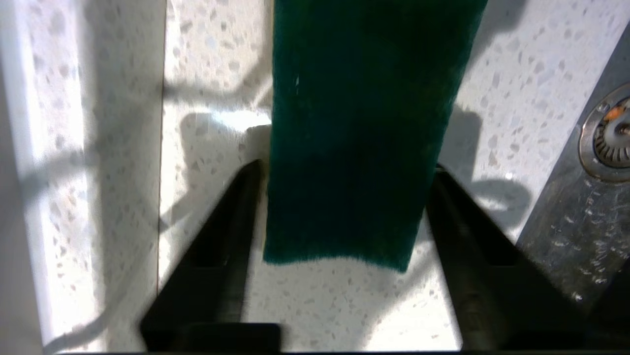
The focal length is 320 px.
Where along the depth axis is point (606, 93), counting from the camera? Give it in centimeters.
Point (606, 93) sits about 34.3 centimeters away.
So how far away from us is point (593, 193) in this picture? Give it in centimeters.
Approximately 37.5 centimeters.
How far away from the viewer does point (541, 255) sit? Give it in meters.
Approximately 0.401 meters.
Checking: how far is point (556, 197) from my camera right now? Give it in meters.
Looks like 0.376 meters.
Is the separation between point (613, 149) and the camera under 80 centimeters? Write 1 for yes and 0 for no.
1
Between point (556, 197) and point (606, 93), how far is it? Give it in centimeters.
Estimated: 12.3 centimeters.
